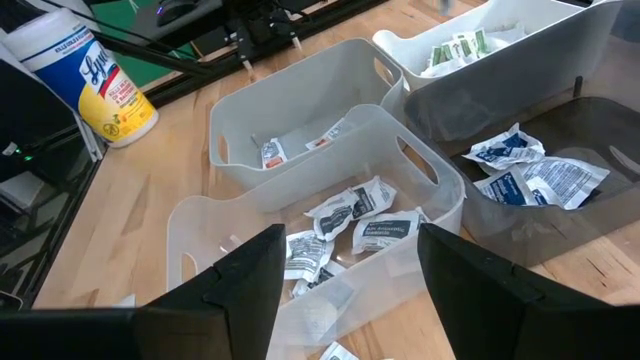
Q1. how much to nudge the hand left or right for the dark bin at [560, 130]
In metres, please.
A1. right by 0.196 metres

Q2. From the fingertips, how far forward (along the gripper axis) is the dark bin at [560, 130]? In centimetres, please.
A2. 18.7 centimetres

